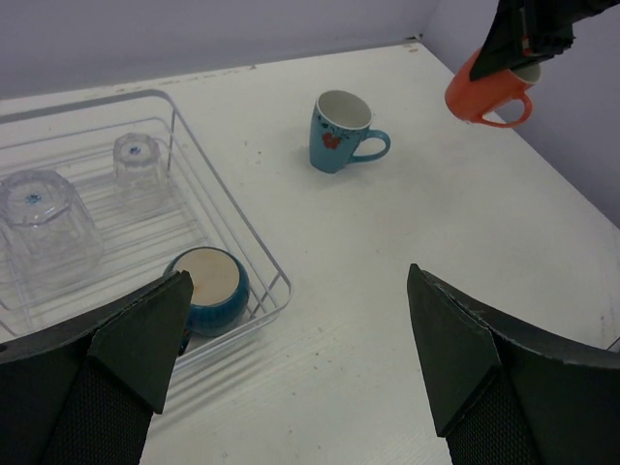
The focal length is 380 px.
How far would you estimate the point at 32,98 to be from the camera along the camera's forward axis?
53.9 cm

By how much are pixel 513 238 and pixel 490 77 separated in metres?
0.263

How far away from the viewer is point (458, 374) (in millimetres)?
93

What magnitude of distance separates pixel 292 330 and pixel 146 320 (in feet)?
1.093

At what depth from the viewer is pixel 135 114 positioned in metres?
0.565

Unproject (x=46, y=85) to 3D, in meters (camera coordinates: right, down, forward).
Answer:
(-0.409, -0.228, 0.567)

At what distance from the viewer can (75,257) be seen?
0.385m

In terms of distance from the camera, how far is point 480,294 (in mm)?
523

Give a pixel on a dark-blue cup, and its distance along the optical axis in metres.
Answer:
(208, 289), 0.348 metres

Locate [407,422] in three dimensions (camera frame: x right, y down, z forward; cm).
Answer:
(9.9, 20.3, 40.7)

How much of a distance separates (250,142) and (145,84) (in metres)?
0.202

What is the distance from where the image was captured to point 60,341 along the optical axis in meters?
0.083

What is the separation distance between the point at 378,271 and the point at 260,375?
204mm

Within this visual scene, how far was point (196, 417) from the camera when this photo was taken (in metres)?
0.365

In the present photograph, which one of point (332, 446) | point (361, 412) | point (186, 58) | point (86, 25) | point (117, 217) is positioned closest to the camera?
point (332, 446)

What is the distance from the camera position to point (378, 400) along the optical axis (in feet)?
1.354

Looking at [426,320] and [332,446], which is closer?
[426,320]

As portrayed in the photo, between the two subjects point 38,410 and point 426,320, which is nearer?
point 38,410
